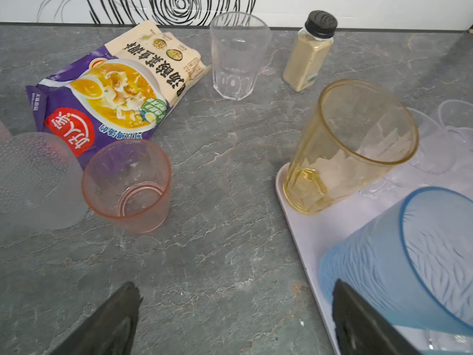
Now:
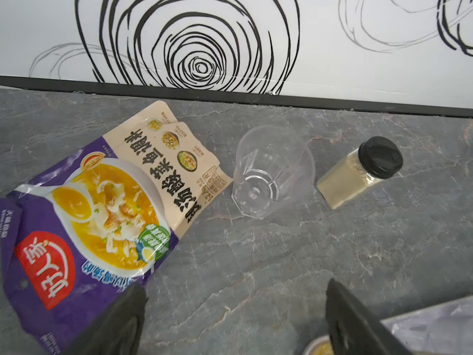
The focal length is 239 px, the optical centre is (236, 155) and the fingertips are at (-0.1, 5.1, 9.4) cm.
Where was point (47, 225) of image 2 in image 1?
[68, 103]
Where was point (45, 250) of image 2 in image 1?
[68, 120]
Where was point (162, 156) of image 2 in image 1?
[154, 54]
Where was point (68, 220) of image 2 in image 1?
[84, 99]
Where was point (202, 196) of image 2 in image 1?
[188, 79]
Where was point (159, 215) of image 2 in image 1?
[156, 91]
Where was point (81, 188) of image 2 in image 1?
[92, 77]
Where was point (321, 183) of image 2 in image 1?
[285, 73]
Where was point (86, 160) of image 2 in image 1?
[93, 64]
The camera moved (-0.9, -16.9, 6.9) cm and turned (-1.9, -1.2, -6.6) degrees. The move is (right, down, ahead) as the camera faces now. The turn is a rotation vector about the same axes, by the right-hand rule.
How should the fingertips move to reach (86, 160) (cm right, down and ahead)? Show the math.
In image 1: (93, 64)
Lens distortion: small
Corrected for the turn = (93, 64) rotated by (1.9, 1.2, 6.6) degrees = (110, 40)
Shift in y = 40 − 160 = -120 px
Pixels from centre = 40 − 155 = -115 px
Depth = (focal length × move down − pixels from centre × move ahead) ÷ shift = (239 × (-16.9) − (-115) × 6.9) ÷ (-120) = (-4039.1 − (-793.5)) ÷ (-120) = -3245.6 ÷ (-120) = 27.0 cm
Right of the camera = (x − centre x) × depth ÷ focal length = (86 − 236) × 27.0 ÷ 239 = -16.9 cm
Down from the camera = (y − centre y) × depth ÷ focal length = (160 − 155) × 27.0 ÷ 239 = 0.6 cm
From the fingertips = (right, down, depth) − fingertips = (-16.9, 0.6, 27.0) − (-0.1, 5.1, 9.4) = (-16.8, -4.5, 17.6) cm
Is that point where the fingertips would close? no
